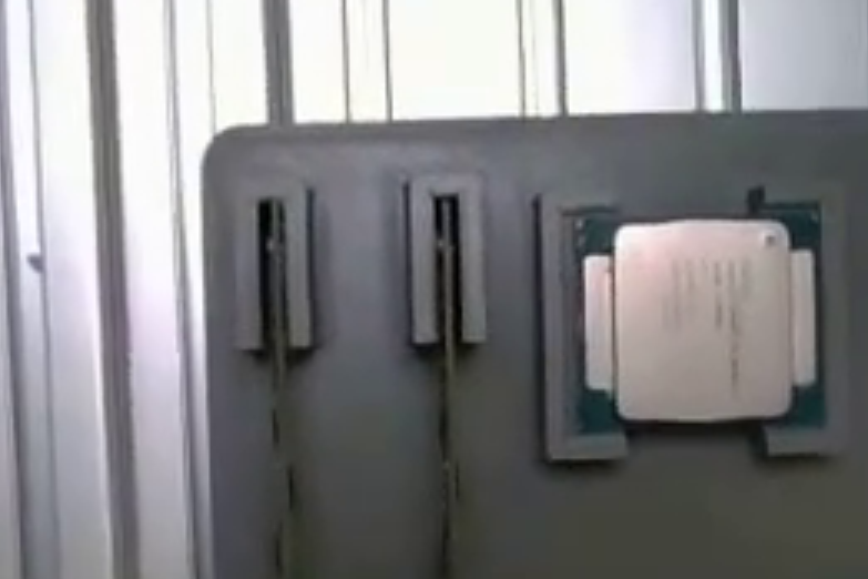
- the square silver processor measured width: 3.7 centimetres
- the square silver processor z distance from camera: 27.6 centimetres
